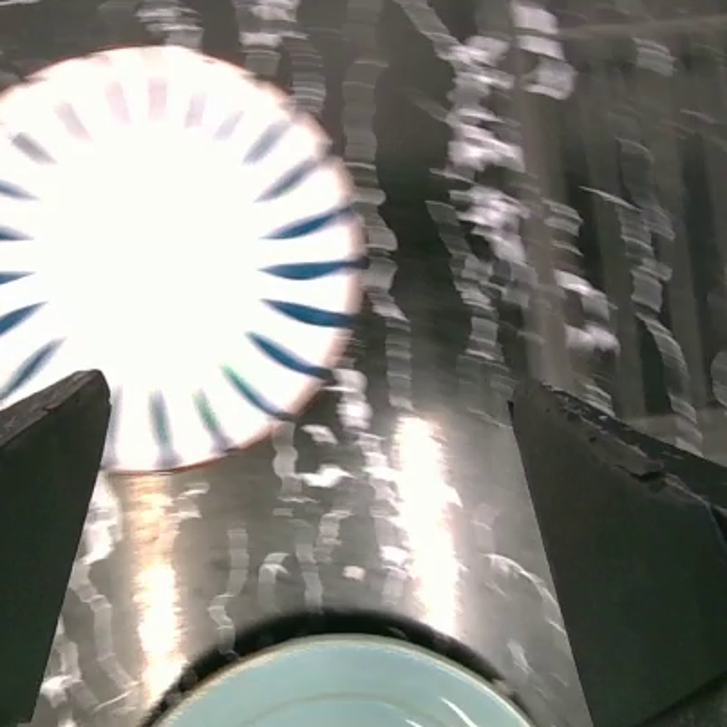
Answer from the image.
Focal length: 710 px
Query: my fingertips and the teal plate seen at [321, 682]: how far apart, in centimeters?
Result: 24.0 cm.
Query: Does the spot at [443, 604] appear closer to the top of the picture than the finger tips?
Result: No.
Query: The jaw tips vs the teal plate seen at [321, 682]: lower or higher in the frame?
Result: Higher.
